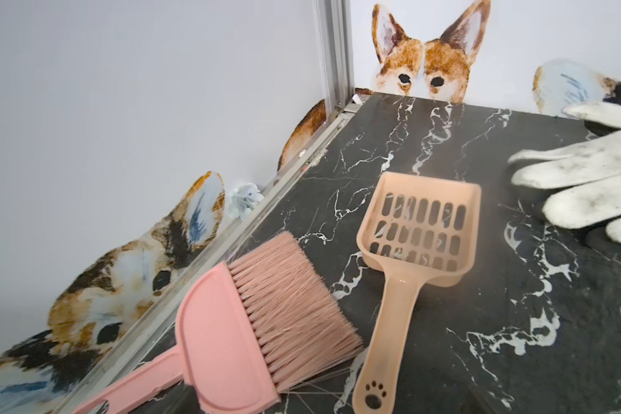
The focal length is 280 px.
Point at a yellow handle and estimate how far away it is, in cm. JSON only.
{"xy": [377, 383], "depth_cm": 15.8}
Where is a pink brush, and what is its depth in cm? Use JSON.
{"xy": [263, 331], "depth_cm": 19.9}
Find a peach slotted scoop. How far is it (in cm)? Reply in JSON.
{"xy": [419, 231], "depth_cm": 24.2}
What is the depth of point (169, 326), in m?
0.224
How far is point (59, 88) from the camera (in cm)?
19.1
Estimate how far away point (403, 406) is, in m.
0.168
